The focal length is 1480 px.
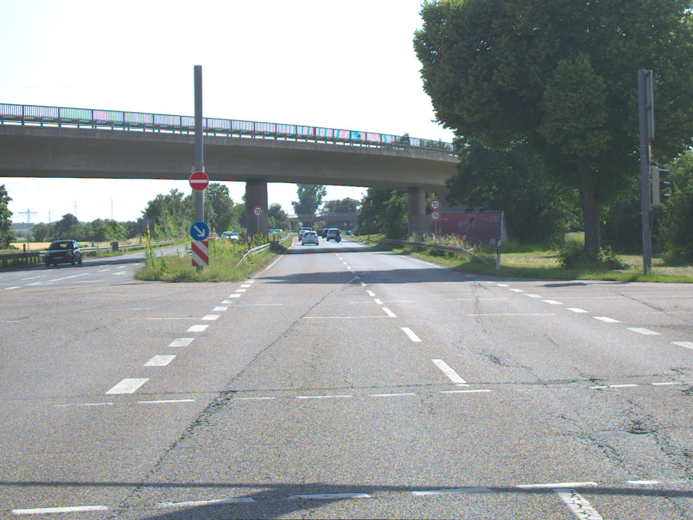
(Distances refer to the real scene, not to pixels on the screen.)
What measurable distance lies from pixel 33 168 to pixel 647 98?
124ft

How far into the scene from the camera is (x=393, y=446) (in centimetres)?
1062

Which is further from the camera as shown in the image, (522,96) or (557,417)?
(522,96)

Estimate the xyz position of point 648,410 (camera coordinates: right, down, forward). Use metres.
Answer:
(2.58, 1.27, 12.70)

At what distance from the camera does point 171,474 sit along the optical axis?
9288 millimetres

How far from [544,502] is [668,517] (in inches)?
28.7

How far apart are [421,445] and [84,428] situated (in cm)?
268

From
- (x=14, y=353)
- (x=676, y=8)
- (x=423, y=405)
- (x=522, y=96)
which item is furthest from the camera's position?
(x=522, y=96)

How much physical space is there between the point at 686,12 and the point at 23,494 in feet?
153

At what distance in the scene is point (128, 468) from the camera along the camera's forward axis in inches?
376

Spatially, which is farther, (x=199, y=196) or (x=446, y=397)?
(x=199, y=196)

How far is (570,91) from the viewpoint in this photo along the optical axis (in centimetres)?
5145

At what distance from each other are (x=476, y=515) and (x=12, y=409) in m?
5.99

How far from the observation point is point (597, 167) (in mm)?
56744

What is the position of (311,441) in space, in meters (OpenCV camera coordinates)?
(-0.25, 1.31, 10.77)

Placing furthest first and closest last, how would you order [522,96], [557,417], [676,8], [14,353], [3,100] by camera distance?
[3,100] > [522,96] > [676,8] > [14,353] > [557,417]

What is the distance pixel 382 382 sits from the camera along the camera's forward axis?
1488 centimetres

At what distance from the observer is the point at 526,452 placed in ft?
33.7

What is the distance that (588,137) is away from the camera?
52213 millimetres

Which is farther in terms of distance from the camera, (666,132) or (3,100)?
(3,100)

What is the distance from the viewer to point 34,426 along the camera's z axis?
457 inches

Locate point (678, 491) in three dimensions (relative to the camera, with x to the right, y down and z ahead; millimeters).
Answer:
(1980, 1370, 8878)

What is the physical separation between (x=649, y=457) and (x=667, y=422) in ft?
6.50
